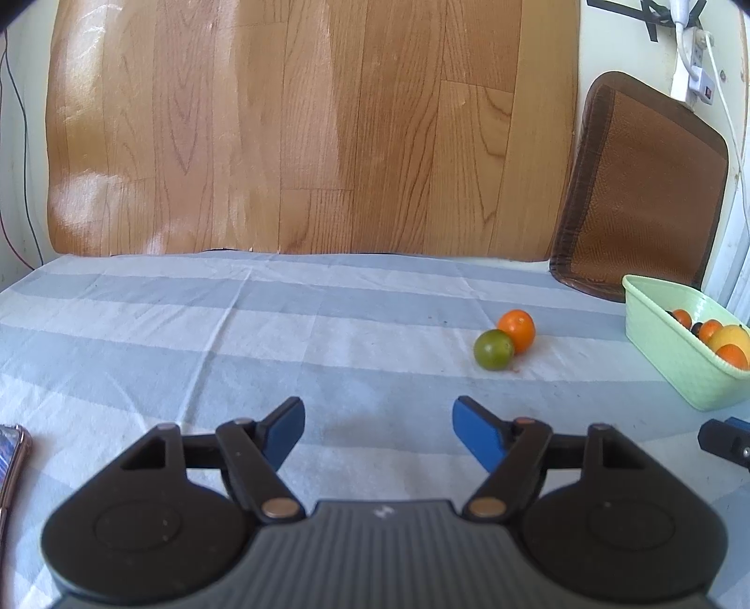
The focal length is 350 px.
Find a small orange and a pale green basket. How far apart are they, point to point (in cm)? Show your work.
Small orange: pixel (516, 322), depth ~ 23.2 cm
Pale green basket: pixel (644, 326), depth ~ 25.2 cm
Gap across the image ~ 14.4 cm
Depth gap = 25.2 - 23.2 = 2.0 cm
Distance = sqrt(gap across the image**2 + depth gap**2) = sqrt(14.4**2 + 2.0**2) = 14.5 cm
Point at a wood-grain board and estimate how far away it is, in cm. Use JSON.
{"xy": [261, 125], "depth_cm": 34.1}
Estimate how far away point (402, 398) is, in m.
0.20
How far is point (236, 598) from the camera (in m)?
0.04
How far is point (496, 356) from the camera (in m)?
0.22
